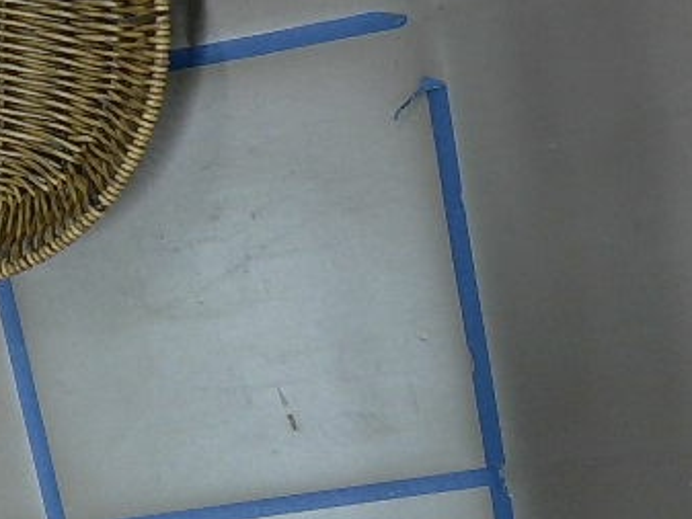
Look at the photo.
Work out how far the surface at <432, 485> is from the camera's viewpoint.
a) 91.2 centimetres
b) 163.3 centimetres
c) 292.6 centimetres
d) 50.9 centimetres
d) 50.9 centimetres
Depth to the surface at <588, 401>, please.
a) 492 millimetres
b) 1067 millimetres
a) 492 millimetres
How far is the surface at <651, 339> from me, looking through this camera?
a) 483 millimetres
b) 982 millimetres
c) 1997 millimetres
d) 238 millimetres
a) 483 millimetres
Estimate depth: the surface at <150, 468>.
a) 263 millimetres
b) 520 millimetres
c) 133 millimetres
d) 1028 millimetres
b) 520 millimetres
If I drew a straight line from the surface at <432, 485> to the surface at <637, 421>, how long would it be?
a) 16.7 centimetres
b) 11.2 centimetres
b) 11.2 centimetres
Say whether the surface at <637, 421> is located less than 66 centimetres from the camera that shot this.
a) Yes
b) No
a) Yes
